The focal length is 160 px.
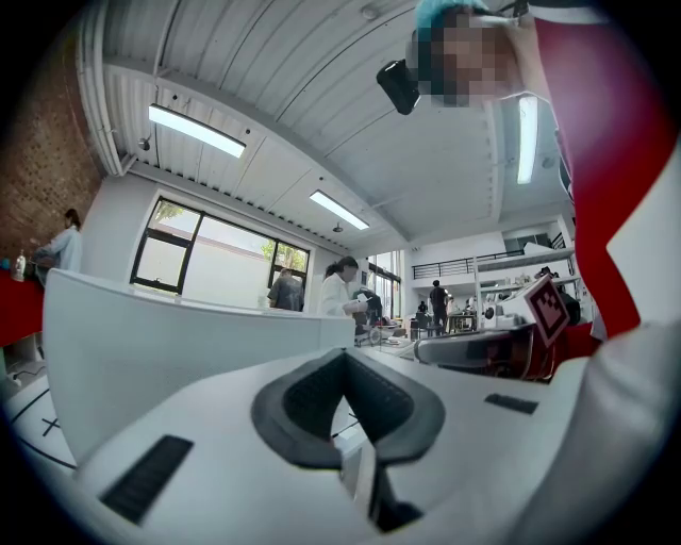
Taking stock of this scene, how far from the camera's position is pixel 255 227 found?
2.961 meters

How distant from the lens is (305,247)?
152.03 inches

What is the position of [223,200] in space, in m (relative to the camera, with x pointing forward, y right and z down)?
(2.335, -2.081, -1.239)

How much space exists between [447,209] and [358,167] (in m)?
1.808

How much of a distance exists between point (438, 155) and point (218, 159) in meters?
2.880

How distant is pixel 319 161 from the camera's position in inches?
65.64

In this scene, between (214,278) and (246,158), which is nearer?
(246,158)

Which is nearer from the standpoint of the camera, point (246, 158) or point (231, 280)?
point (246, 158)

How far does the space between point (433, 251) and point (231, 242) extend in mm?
5299

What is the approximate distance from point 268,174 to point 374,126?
1552 mm

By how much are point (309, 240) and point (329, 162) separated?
209.9cm

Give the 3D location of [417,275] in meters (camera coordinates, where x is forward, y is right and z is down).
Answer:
(4.627, 2.309, 0.139)

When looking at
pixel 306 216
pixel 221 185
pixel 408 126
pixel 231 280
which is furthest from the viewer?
pixel 306 216

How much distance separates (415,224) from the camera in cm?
308.5

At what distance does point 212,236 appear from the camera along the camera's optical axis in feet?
7.999

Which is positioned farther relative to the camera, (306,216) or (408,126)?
(306,216)

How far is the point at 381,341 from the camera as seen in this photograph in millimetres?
1468

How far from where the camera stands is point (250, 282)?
114.38 inches

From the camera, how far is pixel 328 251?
4.246m

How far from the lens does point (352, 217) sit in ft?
7.832

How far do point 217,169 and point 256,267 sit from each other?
74.87 inches

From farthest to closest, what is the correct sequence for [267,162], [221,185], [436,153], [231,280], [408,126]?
[231,280] > [221,185] > [267,162] > [436,153] > [408,126]

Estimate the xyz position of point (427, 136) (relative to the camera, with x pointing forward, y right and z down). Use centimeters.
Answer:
(132.3, 92.8, -145.8)
